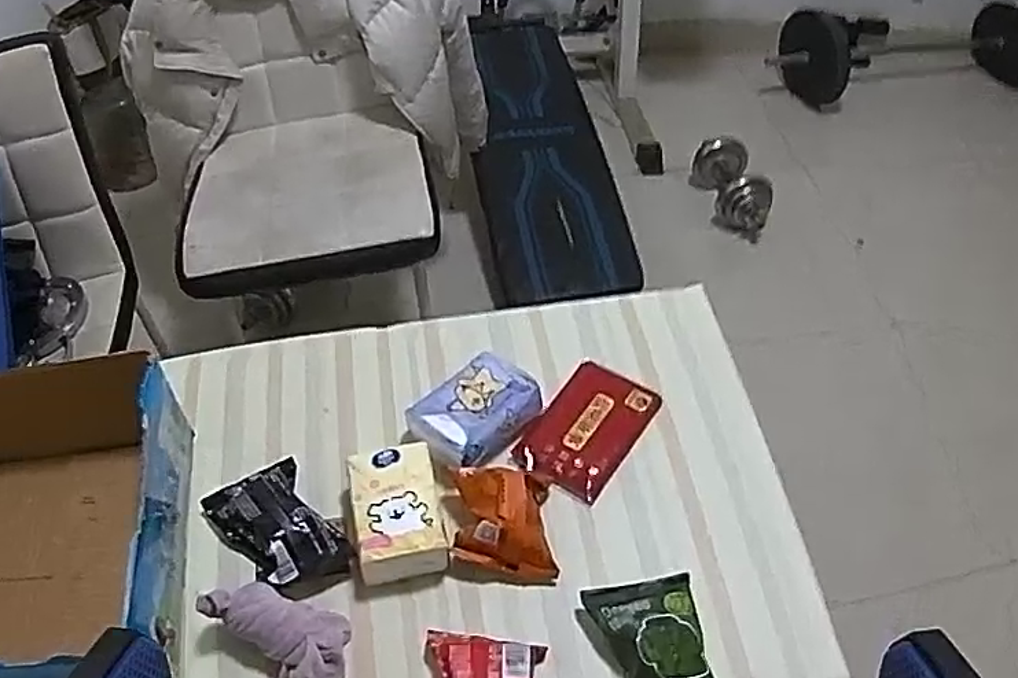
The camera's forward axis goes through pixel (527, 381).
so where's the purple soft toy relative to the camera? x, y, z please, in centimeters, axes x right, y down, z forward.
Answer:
(-15.9, 16.6, 54.6)
